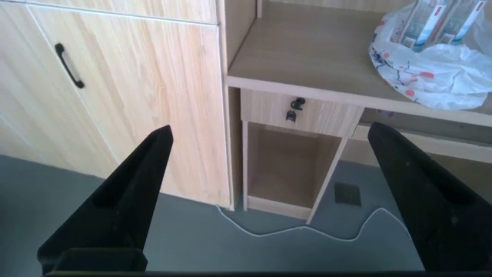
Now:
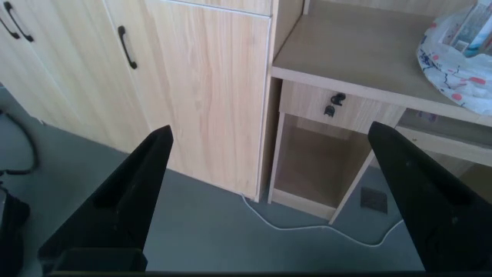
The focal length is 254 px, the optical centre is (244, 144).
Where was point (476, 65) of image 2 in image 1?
[424, 59]
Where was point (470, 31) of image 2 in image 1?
[415, 27]
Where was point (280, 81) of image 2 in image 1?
[238, 90]
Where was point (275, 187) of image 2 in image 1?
[249, 194]
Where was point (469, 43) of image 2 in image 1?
[415, 39]
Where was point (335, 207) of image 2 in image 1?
[310, 207]
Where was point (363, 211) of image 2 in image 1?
[338, 206]
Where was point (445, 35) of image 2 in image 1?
[392, 32]
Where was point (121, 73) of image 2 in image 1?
[68, 94]
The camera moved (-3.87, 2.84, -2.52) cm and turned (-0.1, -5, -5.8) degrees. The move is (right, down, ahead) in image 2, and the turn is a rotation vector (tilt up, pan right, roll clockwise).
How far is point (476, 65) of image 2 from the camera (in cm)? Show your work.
In image 1: (424, 59)
Lens distortion: small
With the camera's turn undone = (424, 59) rotated by (0.1, 5, 5.8) degrees = (468, 74)
Parallax in y = 74 - 65 = 9 px, too small to triangulate
Depth ≈ 48.9 cm
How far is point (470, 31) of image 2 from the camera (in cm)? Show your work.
In image 1: (415, 27)
Lens distortion: small
With the camera's turn undone = (415, 27) rotated by (0.1, 5, 5.8) degrees = (462, 39)
Parallax in x = 462 - 470 = -8 px, too small to triangulate
Depth ≈ 52.6 cm
